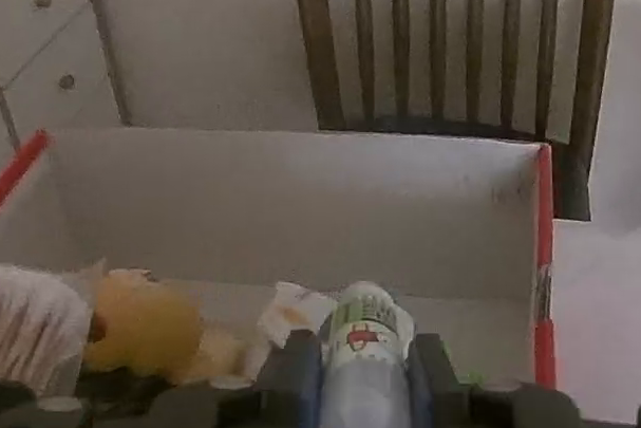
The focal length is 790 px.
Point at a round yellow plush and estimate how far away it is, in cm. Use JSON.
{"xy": [151, 323], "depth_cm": 33.0}
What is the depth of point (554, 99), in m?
1.110
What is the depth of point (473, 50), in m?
1.113
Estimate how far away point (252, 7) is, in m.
1.168
